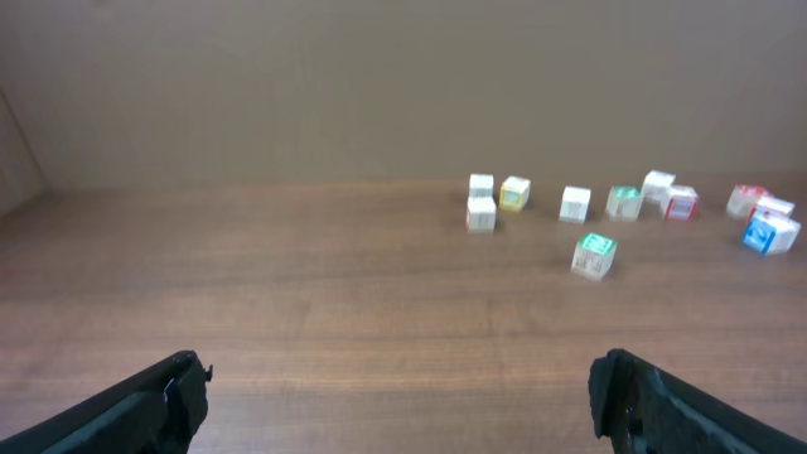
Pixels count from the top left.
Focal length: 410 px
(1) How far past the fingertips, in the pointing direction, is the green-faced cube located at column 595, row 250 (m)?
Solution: 0.274 m
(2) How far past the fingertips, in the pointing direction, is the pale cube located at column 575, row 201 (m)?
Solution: 0.384 m
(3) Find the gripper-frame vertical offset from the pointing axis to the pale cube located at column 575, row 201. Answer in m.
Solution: down: 0.114 m
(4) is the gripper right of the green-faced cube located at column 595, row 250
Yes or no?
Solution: no
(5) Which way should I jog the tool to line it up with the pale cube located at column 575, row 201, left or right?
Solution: right
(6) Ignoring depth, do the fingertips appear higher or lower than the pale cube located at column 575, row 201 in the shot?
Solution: lower
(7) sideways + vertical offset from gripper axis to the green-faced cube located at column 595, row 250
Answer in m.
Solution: right: 0.184 m and down: 0.120 m
